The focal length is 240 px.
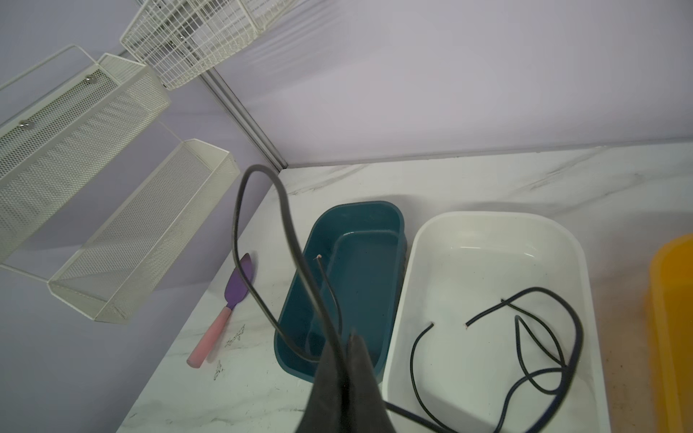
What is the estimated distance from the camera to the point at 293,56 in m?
0.471

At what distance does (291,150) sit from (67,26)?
455 millimetres

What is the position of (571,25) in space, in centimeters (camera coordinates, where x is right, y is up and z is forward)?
(26.9, 20.1, 28.4)

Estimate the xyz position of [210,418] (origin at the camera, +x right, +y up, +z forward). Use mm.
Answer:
(-207, -307, 380)

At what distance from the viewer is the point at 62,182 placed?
0.329 meters

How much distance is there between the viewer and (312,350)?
0.362 m

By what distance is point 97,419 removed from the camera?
1.565ft

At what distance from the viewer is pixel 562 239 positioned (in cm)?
25.0

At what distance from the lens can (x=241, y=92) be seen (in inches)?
24.09

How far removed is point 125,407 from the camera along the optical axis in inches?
20.05

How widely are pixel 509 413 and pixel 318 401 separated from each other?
0.278 metres

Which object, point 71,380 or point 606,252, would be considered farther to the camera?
point 71,380

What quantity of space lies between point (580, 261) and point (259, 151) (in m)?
0.713

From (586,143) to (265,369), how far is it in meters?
0.599

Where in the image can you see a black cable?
(238, 211)

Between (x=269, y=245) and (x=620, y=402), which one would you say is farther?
(x=269, y=245)

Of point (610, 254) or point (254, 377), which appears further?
point (254, 377)

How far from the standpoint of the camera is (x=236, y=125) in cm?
66.6
